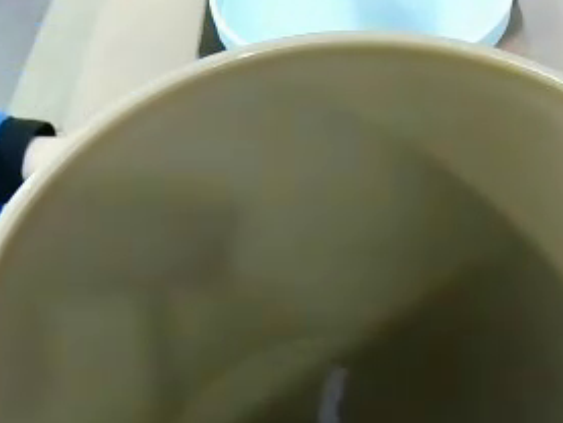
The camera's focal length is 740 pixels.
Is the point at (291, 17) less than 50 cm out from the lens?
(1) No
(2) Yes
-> 2
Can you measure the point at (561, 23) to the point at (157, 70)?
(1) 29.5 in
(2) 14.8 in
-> 2
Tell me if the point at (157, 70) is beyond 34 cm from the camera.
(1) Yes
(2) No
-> 1
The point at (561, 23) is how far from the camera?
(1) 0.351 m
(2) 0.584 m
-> 2
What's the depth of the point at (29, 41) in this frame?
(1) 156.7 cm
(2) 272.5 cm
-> 2
